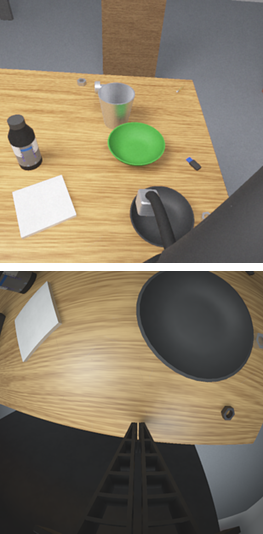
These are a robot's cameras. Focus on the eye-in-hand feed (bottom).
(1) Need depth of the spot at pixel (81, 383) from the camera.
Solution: 142 mm
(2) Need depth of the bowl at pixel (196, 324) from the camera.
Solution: 95 mm
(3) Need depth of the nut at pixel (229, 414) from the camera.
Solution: 119 mm
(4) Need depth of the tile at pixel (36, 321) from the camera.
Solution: 113 mm
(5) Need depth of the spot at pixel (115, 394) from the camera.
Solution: 139 mm
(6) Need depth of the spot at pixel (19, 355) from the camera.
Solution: 147 mm
